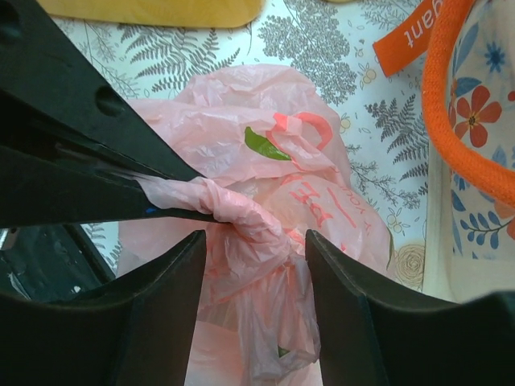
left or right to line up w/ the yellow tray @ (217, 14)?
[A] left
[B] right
[A] left

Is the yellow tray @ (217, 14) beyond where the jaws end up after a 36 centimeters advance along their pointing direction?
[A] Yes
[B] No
[B] No

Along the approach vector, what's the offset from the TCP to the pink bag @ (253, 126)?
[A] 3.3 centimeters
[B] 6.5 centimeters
[B] 6.5 centimeters

